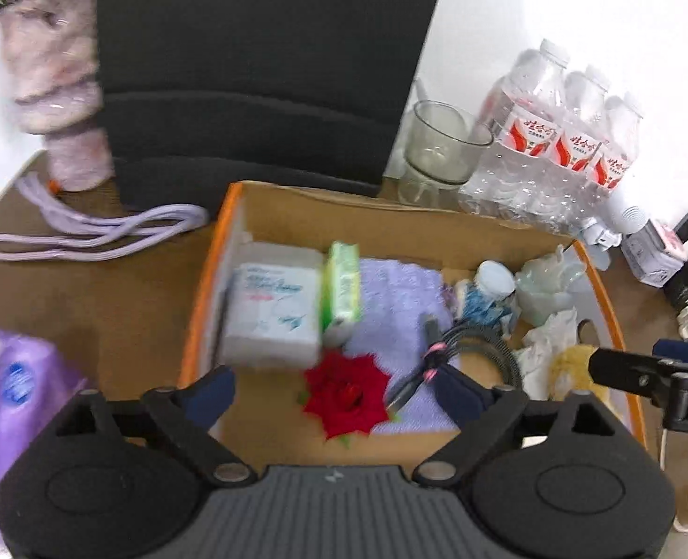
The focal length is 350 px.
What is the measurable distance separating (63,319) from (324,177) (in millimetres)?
257

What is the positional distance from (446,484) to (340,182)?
26.0 cm

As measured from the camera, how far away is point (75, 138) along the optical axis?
25.3cm

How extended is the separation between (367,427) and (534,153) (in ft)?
0.99

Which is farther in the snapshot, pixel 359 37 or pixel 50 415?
pixel 359 37

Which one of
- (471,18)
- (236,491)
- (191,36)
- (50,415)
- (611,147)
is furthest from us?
(611,147)

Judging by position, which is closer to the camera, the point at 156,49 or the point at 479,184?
the point at 156,49

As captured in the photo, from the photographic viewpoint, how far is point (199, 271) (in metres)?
0.28

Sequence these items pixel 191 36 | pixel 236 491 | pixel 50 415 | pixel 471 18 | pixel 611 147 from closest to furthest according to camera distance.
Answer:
pixel 236 491 < pixel 50 415 < pixel 191 36 < pixel 471 18 < pixel 611 147

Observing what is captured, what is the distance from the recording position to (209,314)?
7.49 inches

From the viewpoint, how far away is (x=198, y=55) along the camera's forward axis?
0.652 ft

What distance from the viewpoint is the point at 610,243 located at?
38.5 centimetres

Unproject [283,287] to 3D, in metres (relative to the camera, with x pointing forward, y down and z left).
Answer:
(0.234, 0.006, 0.041)

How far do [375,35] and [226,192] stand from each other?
0.18 metres

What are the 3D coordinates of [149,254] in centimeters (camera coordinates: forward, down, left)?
(27.8, -2.3, 17.2)

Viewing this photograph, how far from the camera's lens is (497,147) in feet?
1.03

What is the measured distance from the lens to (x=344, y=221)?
27.8 centimetres

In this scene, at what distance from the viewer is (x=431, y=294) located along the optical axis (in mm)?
289

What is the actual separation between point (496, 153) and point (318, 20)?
0.22 m

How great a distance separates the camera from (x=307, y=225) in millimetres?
280

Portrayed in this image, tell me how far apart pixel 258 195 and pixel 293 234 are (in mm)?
46

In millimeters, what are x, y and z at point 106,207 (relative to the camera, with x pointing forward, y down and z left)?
(299, -76, 247)

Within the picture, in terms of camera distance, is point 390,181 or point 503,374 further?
point 390,181
